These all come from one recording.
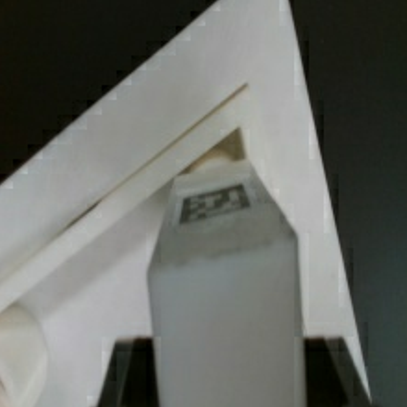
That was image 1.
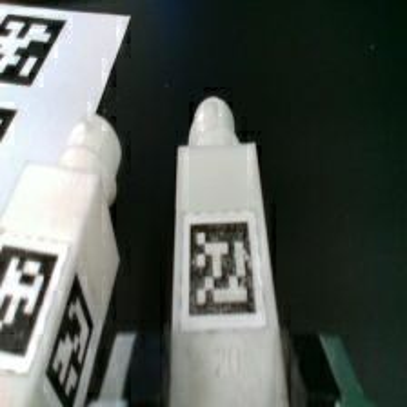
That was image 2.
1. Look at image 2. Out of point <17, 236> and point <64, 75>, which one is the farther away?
point <64, 75>
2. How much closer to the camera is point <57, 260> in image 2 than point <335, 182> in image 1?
57 mm
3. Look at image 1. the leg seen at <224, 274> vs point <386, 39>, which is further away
point <386, 39>
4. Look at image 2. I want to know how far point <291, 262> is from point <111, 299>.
75 mm
